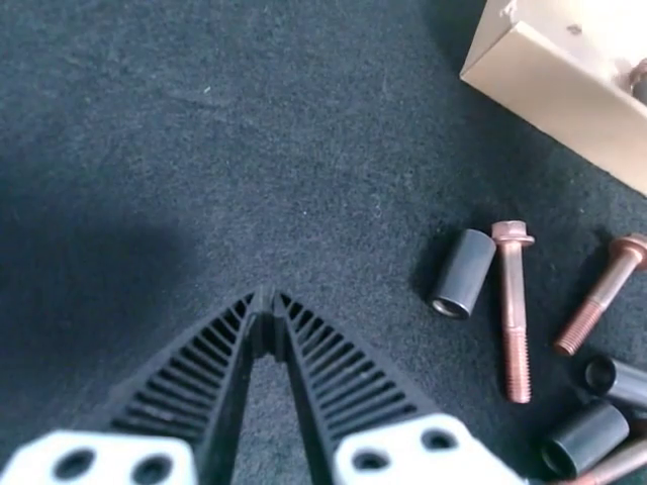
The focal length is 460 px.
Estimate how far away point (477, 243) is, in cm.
18.6
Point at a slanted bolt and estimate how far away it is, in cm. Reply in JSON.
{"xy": [598, 293], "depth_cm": 19.8}
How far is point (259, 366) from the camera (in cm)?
15.6
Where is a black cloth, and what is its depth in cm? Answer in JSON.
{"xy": [153, 121], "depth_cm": 16.8}
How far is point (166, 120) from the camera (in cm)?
16.9
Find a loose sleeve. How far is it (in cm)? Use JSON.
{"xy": [464, 274], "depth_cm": 17.8}
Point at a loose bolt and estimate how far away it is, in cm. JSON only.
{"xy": [515, 308], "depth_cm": 18.4}
